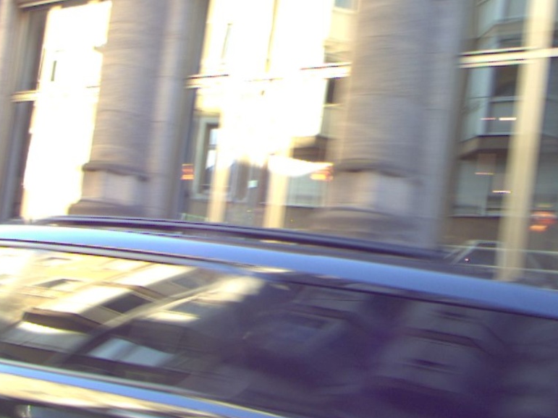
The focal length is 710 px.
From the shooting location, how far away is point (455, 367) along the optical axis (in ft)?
5.55

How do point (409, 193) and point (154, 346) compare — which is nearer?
point (154, 346)

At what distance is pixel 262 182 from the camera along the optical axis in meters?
22.8

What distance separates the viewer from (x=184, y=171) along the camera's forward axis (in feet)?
29.7

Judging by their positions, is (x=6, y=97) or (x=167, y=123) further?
(x=6, y=97)

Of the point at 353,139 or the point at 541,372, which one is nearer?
the point at 541,372

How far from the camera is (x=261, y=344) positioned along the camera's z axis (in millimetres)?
1908

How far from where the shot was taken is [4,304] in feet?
7.84

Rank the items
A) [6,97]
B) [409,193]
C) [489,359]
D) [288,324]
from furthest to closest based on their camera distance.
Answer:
[6,97]
[409,193]
[288,324]
[489,359]

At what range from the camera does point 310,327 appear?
1.84m

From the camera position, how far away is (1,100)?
10565mm

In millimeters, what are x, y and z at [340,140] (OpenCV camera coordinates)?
(587, -619, 7016)

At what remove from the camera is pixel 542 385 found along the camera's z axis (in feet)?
5.25

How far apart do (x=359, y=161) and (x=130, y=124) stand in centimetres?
315

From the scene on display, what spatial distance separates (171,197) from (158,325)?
6872 mm

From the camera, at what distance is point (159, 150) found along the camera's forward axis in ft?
28.2

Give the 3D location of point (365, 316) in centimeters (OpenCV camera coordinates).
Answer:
(22, 26, 179)

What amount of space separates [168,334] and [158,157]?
6.73 meters

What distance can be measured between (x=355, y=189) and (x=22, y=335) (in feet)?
15.2

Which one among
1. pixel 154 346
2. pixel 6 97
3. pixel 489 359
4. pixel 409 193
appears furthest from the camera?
pixel 6 97

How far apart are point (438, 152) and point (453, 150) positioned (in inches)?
11.4

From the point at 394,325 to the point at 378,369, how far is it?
0.48 feet

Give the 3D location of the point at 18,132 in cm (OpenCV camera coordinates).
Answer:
(-394, -109, 1090)
